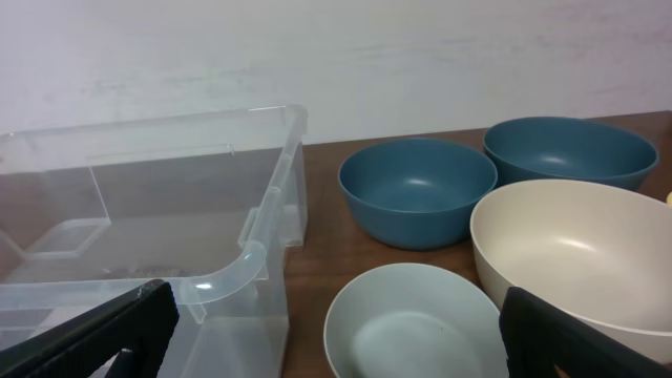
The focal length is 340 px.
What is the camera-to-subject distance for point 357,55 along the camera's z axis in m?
0.536

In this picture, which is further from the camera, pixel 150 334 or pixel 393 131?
pixel 393 131

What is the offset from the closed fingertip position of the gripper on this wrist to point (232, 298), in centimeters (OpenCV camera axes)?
(-5.5, 2.6, 9.0)

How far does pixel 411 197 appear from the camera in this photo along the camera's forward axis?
432 mm

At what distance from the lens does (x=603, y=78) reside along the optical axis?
0.556 metres

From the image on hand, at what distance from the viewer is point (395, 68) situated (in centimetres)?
54.7

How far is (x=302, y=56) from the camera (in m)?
0.534

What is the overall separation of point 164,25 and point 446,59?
0.440 metres

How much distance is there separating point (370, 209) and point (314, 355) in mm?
137

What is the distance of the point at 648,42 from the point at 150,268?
777mm

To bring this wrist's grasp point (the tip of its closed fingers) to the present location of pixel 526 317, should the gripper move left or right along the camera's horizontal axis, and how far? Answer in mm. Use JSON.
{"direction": "right", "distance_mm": 47}

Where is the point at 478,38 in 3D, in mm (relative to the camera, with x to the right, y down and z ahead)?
(225, -231, 524)

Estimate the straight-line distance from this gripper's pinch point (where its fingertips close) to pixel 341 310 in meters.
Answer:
0.171

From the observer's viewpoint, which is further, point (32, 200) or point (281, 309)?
point (32, 200)

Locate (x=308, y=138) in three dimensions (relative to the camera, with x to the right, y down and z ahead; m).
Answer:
(-0.044, -0.089, 0.610)

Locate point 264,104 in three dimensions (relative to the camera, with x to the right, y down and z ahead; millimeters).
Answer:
(-116, -140, 574)

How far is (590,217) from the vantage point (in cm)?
31.1

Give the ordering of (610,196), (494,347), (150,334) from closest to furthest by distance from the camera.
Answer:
(150,334) < (494,347) < (610,196)

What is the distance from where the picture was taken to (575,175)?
0.432 meters

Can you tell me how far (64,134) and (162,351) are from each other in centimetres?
43.5

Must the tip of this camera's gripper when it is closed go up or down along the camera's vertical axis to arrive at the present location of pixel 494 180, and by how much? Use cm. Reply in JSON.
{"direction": "up", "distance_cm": 4.2}

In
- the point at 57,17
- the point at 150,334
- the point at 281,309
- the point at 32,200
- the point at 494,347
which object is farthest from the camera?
the point at 57,17

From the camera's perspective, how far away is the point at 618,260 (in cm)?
29.8

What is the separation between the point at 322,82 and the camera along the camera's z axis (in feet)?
1.819

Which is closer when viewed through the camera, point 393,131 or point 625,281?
point 625,281

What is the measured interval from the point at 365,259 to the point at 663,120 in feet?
1.873

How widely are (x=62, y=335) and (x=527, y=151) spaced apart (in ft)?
1.684
